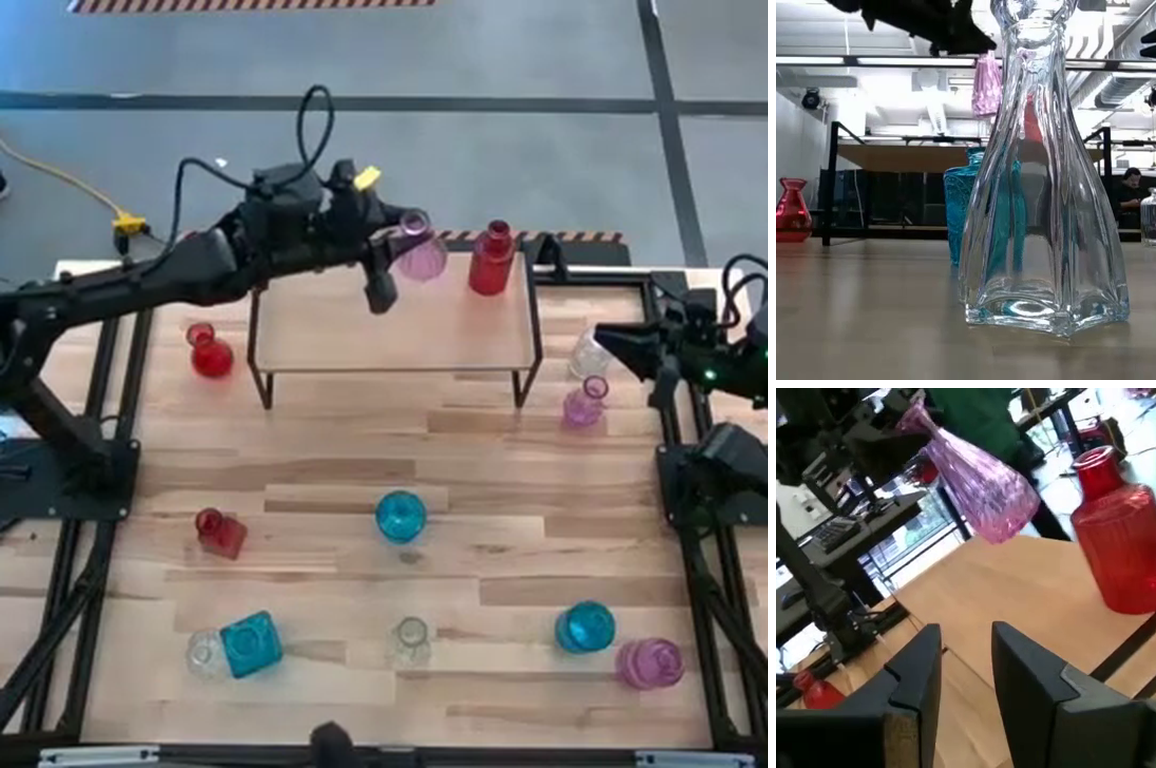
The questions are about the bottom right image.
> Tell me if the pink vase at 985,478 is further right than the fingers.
Yes.
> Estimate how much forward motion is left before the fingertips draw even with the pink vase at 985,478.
228 mm.
